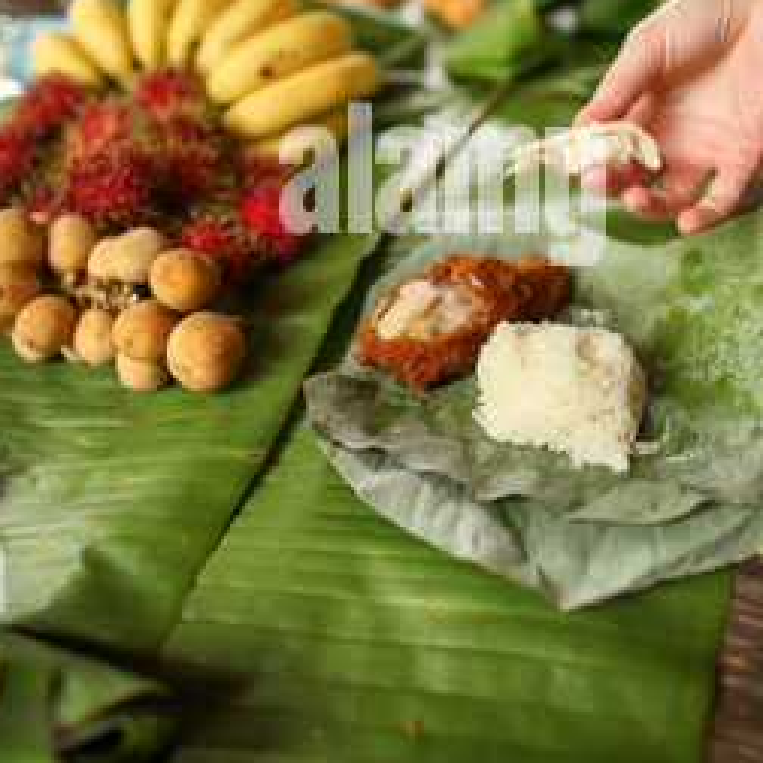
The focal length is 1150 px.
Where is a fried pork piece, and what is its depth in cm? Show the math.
Pixel: (455, 313)
Edge pixels: (358, 358), (564, 267)
Size in the image = √((564 − 358)² + (358 − 267)²) = 225 px
Physical size ≈ 12.0 cm
Depth = focal length × physical size / size in the image = 1150 × 12.0 / 225 = 61.3 cm
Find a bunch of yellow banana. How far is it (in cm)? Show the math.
Pixel: (222, 49)
Edge pixels: (37, 37), (379, 80)
Size in the image = √((379 − 37)² + (80 − 37)²) = 345 px
Physical size ≈ 25.1 cm
Depth = focal length × physical size / size in the image = 1150 × 25.1 / 345 = 83.7 cm
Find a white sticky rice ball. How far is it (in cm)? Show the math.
Pixel: (561, 392)
Edge pixels: (479, 361), (640, 422)
Size in the image = √((640 − 479)² + (422 − 361)²) = 172 px
Physical size ≈ 8.3 cm
Depth = focal length × physical size / size in the image = 1150 × 8.3 / 172 = 55.5 cm
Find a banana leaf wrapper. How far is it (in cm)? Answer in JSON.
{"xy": [688, 422], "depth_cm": 57.1}
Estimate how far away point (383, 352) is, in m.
0.607
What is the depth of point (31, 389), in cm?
64.4
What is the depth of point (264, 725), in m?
0.466
